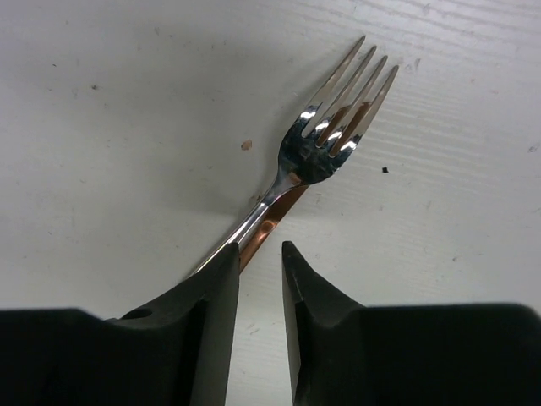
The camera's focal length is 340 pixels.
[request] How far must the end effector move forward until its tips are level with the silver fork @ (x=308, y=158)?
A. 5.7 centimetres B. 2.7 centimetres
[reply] B
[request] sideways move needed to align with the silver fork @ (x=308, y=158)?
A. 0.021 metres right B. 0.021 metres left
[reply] A
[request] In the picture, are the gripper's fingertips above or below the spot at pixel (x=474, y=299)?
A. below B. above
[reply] B
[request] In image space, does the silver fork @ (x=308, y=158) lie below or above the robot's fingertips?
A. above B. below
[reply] A
